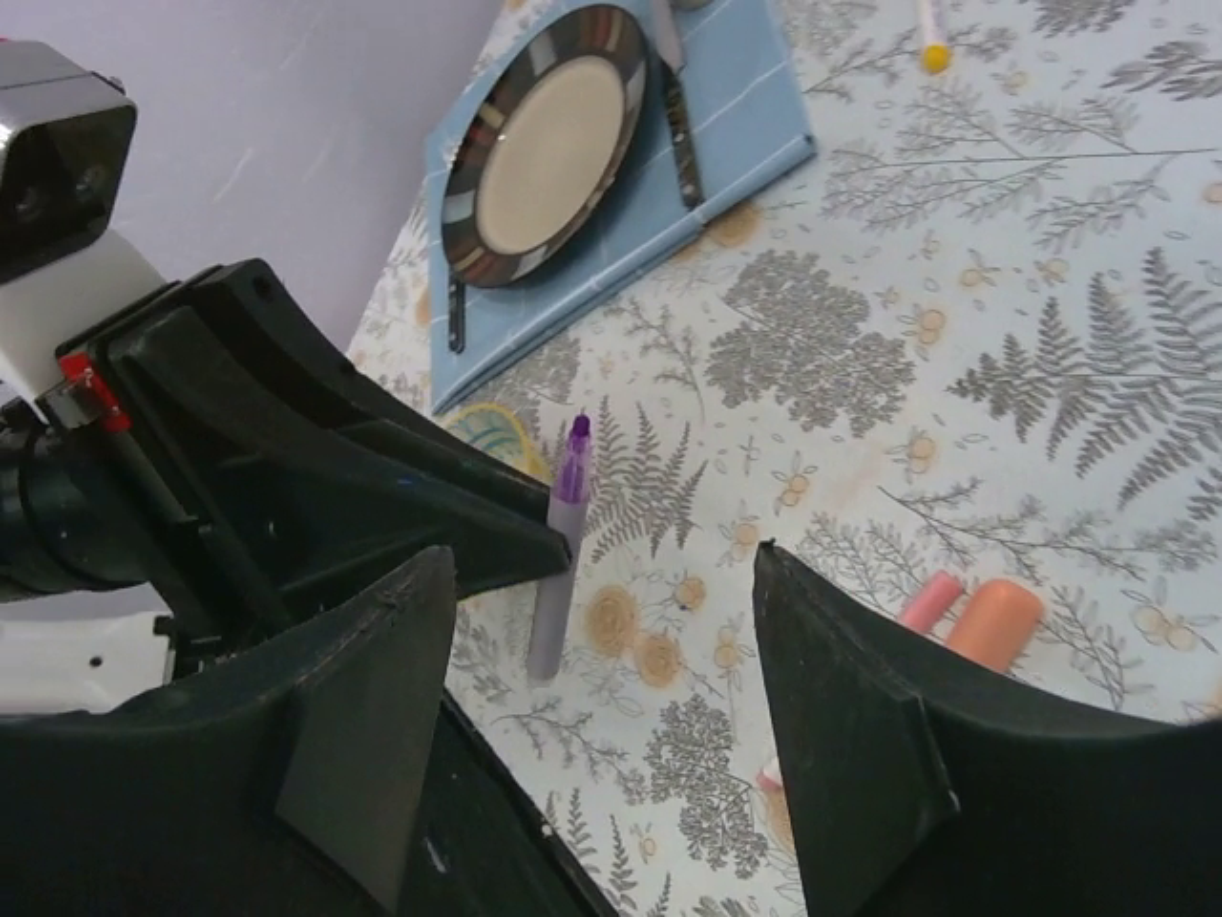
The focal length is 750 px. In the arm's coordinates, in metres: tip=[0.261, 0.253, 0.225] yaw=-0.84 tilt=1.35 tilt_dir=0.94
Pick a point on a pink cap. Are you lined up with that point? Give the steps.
Pink cap: pixel (927, 606)
Where the gripper would land if lowered straight down: (974, 668)
Gap right in the image ≈ -0.011 m
Gap up in the image ≈ 0.025 m
Image right, in the arm's axes = (cos(yaw), sin(yaw)) = (cos(-0.84), sin(-0.84)) = (0.667, -0.745)
Image up, in the arm's axes = (-sin(yaw), cos(yaw)) = (0.745, 0.667)
Move = gap right × image right + gap up × image up = -0.011 × (0.667, -0.745) + 0.025 × (0.745, 0.667) = (0.011, 0.025) m
Goal = tip + move = (0.261, 0.253) + (0.011, 0.025) = (0.272, 0.278) m
Distance to move = √(0.011² + 0.025²) = 0.027 m
Lined up (within 0.02 m)? 0.027 ≥ 0.02, so no
